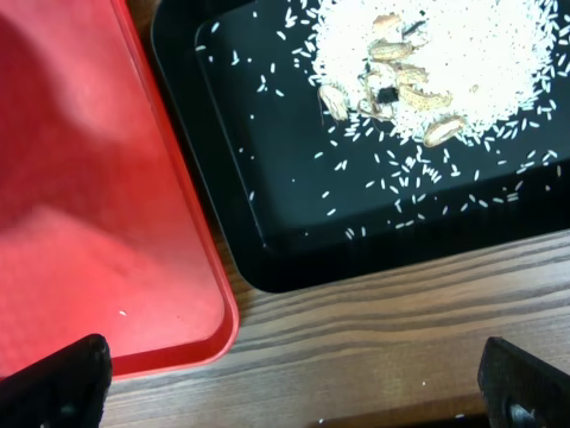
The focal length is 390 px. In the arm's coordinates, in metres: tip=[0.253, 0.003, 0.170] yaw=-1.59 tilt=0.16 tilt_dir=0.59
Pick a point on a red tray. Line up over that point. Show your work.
Red tray: pixel (77, 256)
Going straight down, the gripper lands at: (319, 188)
Error right in the picture: about -0.189 m
Error up in the picture: about -0.062 m
Picture right, in the arm's axes = (cos(yaw), sin(yaw)) = (cos(-1.59), sin(-1.59)) = (-0.019, -1.000)
Picture up, in the arm's axes = (-sin(yaw), cos(yaw)) = (1.000, -0.019)
Move = error right * picture right + error up * picture up = -0.189 * (-0.019, -1.000) + (-0.062) * (1.000, -0.019) = (-0.058, 0.190) m
Goal = tip + move = (0.253, 0.003) + (-0.058, 0.190) = (0.195, 0.193) m
Distance to move = sqrt((-0.058)^2 + 0.190^2) = 0.199 m
Lined up to begin with (within 0.02 m)? 0.199 >= 0.02, so no
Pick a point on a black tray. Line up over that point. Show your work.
Black tray: pixel (252, 153)
Going straight down, the gripper lands at: (319, 188)
Error right in the picture: about -0.045 m
Error up in the picture: about 0.022 m
Picture right, in the arm's axes = (cos(yaw), sin(yaw)) = (cos(-1.59), sin(-1.59)) = (-0.019, -1.000)
Picture up, in the arm's axes = (-sin(yaw), cos(yaw)) = (1.000, -0.019)
Move = error right * picture right + error up * picture up = -0.045 * (-0.019, -1.000) + 0.022 * (1.000, -0.019) = (0.023, 0.045) m
Goal = tip + move = (0.253, 0.003) + (0.023, 0.045) = (0.276, 0.048) m
Distance to move = sqrt(0.023^2 + 0.045^2) = 0.051 m
Lined up to begin with (within 0.02 m)? 0.051 >= 0.02, so no
